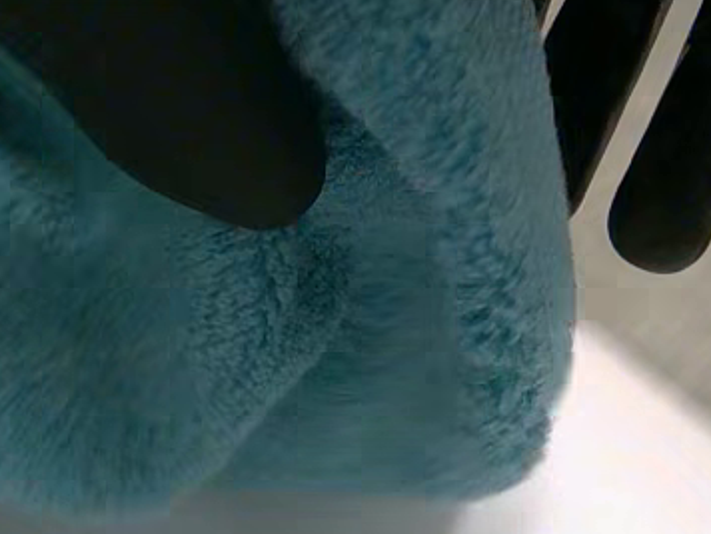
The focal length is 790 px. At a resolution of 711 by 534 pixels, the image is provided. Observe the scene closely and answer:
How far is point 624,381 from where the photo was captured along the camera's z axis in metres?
0.485

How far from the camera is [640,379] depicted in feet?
1.638

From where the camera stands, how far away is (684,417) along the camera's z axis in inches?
19.03

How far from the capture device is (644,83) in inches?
19.65

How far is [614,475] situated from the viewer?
394 millimetres

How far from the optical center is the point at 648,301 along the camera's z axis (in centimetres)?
51.4
